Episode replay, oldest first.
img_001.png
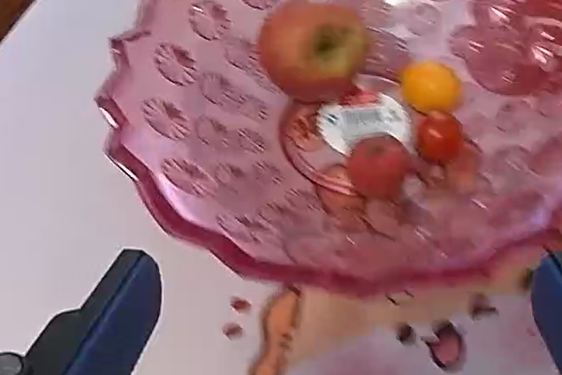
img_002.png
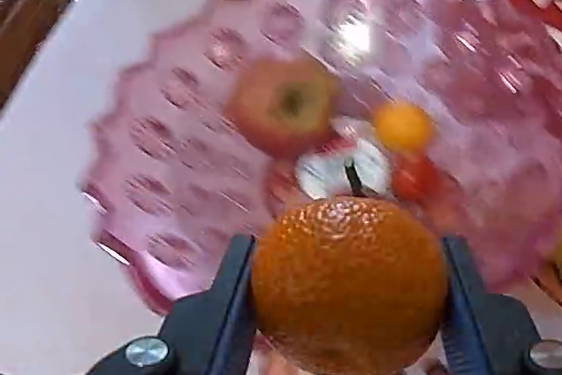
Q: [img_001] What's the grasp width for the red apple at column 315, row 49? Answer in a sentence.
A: A gripper closing on the red apple at column 315, row 49 needs an opening of about 0.061 meters.
